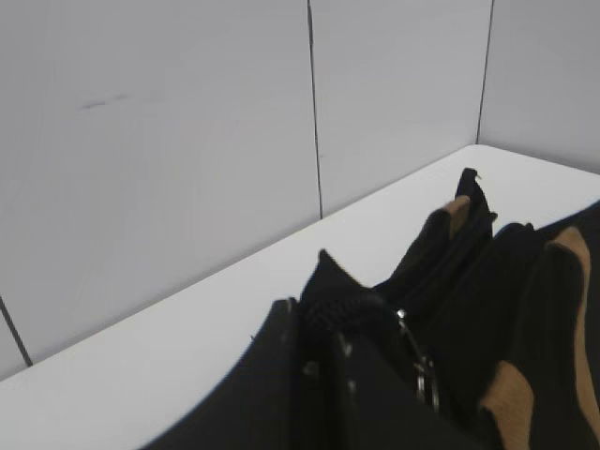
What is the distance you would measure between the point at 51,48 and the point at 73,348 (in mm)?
313

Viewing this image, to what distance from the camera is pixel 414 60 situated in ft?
2.39

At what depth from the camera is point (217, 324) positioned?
1.713ft

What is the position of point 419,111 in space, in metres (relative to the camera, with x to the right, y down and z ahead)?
(0.197, -0.171, 0.779)

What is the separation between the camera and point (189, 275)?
59.8 cm

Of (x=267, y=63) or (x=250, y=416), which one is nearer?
(x=250, y=416)

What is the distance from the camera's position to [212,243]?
604 millimetres

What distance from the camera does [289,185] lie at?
65.4 cm

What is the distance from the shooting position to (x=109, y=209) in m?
0.50

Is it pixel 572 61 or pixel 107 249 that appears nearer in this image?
pixel 107 249

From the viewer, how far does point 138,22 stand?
45.5cm

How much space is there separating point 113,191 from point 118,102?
0.10m

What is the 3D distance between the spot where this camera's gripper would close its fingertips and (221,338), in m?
0.41

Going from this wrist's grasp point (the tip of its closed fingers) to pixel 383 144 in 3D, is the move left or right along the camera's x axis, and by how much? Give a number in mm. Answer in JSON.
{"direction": "right", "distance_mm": 130}

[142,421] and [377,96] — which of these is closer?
[142,421]

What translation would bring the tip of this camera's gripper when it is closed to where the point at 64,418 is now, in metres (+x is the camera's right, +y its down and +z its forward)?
(-0.223, 0.158, 0.308)

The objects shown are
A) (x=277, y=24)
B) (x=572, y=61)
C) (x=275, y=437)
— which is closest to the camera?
(x=275, y=437)

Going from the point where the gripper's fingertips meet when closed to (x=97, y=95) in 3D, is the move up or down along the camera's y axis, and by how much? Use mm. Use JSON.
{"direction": "up", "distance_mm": 147}

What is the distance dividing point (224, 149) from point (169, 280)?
0.588 feet

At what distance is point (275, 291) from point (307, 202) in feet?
0.56

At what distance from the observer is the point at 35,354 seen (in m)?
0.50

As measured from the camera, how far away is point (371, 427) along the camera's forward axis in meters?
0.07

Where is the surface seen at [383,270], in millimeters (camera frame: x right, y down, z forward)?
(103, 74, 584)

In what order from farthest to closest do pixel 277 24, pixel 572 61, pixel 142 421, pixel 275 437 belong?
pixel 572 61 → pixel 277 24 → pixel 142 421 → pixel 275 437

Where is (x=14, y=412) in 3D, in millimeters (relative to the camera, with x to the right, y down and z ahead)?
(-274, 190, 440)

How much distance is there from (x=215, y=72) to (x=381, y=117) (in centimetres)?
29.9

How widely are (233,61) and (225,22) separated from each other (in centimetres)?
4.2
